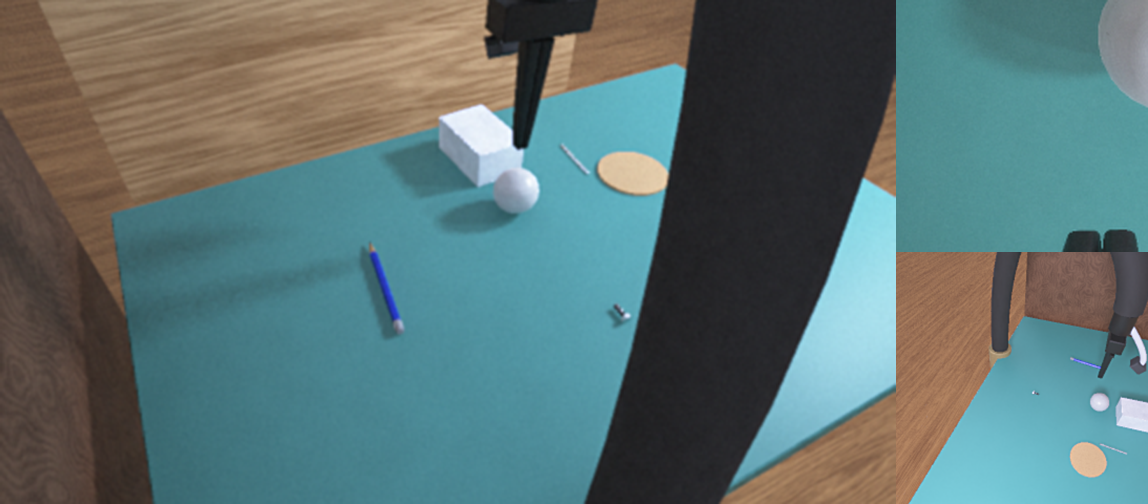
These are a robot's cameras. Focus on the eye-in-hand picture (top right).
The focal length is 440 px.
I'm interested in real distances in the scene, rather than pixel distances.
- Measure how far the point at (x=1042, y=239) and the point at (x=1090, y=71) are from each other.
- 0.110 m
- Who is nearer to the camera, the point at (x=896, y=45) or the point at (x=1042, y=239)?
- the point at (x=896, y=45)
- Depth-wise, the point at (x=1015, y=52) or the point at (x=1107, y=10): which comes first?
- the point at (x=1107, y=10)
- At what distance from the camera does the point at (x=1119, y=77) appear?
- 0.144 m
